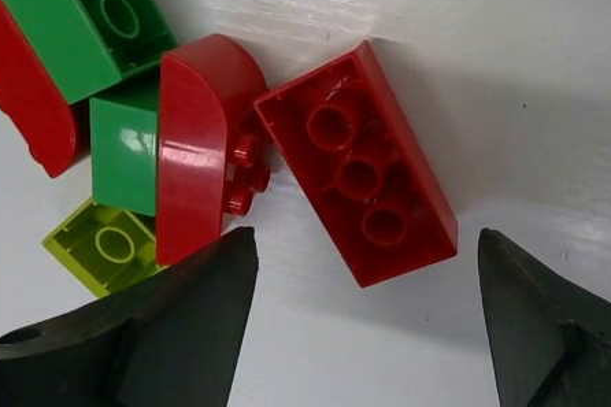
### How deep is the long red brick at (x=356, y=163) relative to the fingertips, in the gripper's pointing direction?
1.5cm.

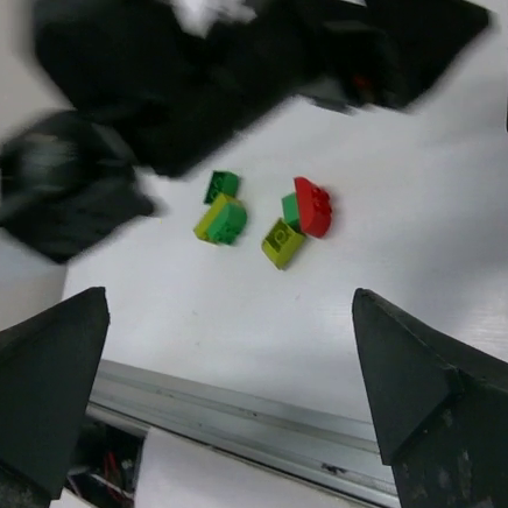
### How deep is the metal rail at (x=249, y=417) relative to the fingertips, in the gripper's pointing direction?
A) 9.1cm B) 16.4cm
A) 9.1cm

